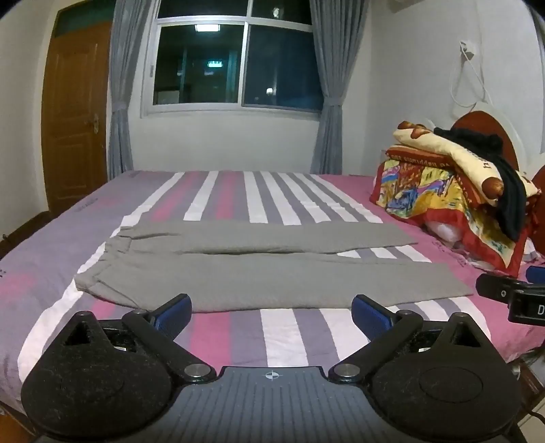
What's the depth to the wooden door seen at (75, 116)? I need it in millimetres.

Approximately 1520mm.

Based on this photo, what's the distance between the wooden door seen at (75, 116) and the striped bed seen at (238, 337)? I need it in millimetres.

Roughly 2346mm in a straight line.

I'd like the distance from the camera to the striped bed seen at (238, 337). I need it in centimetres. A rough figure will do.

The striped bed seen at (238, 337) sits about 35cm away.

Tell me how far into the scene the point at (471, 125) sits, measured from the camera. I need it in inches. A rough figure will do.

It's 37in away.

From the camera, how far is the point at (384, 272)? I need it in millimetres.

Roughly 550mm from the viewpoint.

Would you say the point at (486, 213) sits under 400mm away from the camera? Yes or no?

No

